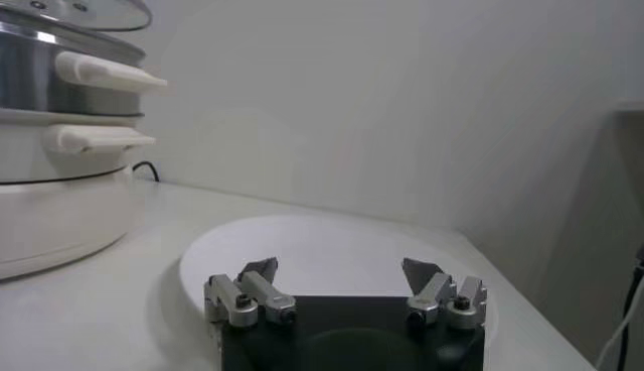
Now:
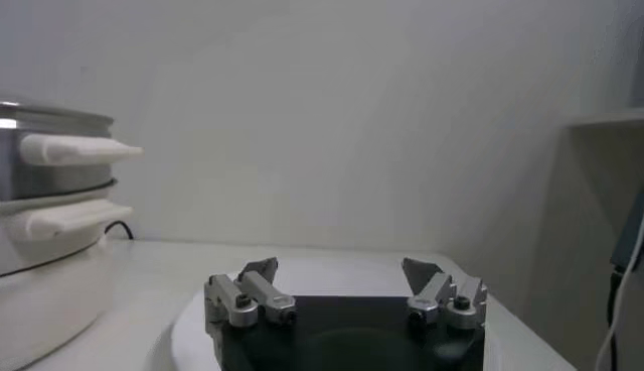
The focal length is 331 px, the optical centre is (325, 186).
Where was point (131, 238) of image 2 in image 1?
[157, 180]
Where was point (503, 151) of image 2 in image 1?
[537, 132]
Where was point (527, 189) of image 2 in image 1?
[558, 174]
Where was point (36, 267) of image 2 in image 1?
[67, 180]
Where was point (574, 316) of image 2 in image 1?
[587, 310]
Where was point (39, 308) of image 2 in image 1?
[67, 219]
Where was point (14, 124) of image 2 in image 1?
[52, 39]
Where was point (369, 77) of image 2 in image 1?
[405, 40]
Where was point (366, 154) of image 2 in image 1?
[392, 121]
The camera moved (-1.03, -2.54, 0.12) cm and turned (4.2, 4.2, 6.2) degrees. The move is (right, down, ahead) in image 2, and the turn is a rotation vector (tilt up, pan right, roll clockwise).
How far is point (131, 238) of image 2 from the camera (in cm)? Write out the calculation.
Same point in image 1: (157, 180)
Lens distortion: small
With the camera's turn undone = (157, 180) rotated by (-4.2, -4.2, -6.2) degrees = (126, 225)
Parallax in y = 225 - 238 = -13 px
Pixels from centre = 225 - 186 = 39 px
Depth = (focal length * move down - pixels from centre * move ahead) / parallax = (331 * (-2.54) - 39 * 0.12) / (-13) = (-840.74 - 4.68) / (-13) = -845.42 / (-13) = 65.0 cm
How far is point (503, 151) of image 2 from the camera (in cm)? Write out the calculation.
Same point in image 1: (537, 132)
Lens distortion: small
With the camera's turn undone = (537, 132) rotated by (-4.2, -4.2, -6.2) degrees = (497, 138)
Parallax in y = 138 - 151 = -13 px
Pixels from centre = 138 - 186 = -48 px
Depth = (focal length * move down - pixels from centre * move ahead) / parallax = (331 * (-2.54) - (-48) * 0.12) / (-13) = (-840.74 - (-5.76)) / (-13) = -834.98 / (-13) = 64.2 cm
